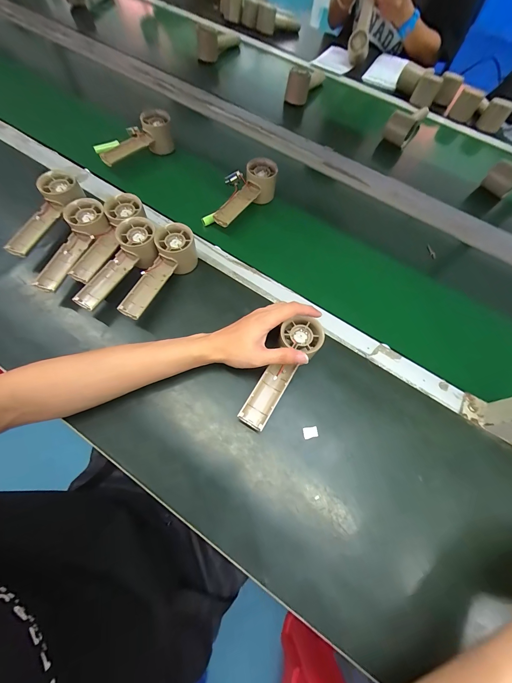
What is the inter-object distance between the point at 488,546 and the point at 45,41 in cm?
145.0

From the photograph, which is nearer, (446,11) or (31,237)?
(31,237)

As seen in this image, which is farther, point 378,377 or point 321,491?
point 378,377

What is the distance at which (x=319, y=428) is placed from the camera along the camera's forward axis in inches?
13.52

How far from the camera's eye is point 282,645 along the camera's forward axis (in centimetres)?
78.9

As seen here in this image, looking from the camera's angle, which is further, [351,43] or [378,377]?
[351,43]

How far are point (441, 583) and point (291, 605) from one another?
0.16m

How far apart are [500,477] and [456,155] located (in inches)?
34.37

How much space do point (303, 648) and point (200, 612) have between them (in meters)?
0.69

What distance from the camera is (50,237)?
42.8 centimetres

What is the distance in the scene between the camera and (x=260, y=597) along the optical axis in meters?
0.91

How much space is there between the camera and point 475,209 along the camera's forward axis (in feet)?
2.12

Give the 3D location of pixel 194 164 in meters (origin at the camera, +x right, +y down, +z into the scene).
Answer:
(-0.148, -0.425, 0.628)

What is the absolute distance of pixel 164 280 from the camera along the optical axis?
39.6 cm

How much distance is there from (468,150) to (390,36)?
533 mm

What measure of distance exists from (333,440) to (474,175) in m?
0.93

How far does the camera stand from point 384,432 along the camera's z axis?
34.2 centimetres

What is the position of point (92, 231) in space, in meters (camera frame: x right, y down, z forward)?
(-0.258, -0.174, 0.413)

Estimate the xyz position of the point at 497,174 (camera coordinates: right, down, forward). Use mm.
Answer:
(519, -359, 562)

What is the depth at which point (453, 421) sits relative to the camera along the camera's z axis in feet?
1.18

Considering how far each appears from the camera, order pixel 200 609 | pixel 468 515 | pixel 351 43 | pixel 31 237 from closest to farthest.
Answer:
pixel 468 515, pixel 200 609, pixel 31 237, pixel 351 43

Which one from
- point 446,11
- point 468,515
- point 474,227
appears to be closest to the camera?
point 468,515

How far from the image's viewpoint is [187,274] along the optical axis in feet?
1.42
